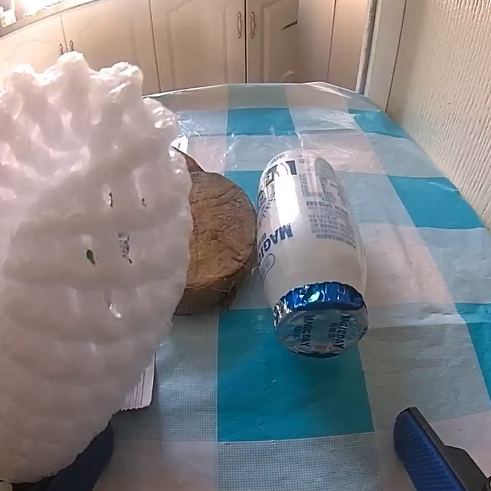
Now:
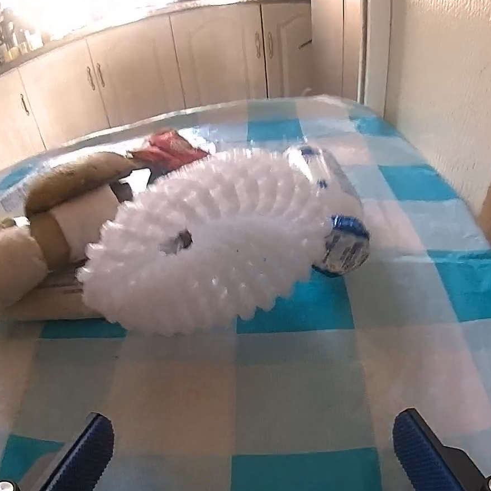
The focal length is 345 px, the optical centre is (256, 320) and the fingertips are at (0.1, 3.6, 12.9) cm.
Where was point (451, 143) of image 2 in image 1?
[473, 155]
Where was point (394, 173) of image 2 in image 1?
[407, 187]
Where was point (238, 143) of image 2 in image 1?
[215, 138]
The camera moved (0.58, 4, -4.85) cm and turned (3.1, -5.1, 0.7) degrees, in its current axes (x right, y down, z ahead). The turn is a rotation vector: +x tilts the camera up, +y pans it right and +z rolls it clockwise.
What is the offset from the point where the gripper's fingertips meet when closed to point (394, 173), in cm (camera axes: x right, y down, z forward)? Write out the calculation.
In image 1: (407, 187)
Lens distortion: large, but it has little effect on this depth
Without the rotation = (407, 187) rotated by (-3.1, 5.1, -0.7) degrees = (440, 201)
Disparity in x = 440 - 394 = 46 px
Pixels from centre = 440 - 256 = 184 px
Depth = (focal length * move right - pixels from centre * move ahead) / disparity = (345 * 0.58 - 184 * (-4.85)) / 46 = (200.1 - (-892.4)) / 46 = 1092.5 / 46 = 23.8 cm
Right of the camera ~ 10.8 cm
Down from the camera ~ -11.5 cm
From the fingertips = (right, down, depth) - fingertips = (10.8, -11.5, 23.8) - (0.1, 3.6, 12.9) = (10.7, -15.1, 10.9) cm
If I closed now, would that point be between the fingertips? no
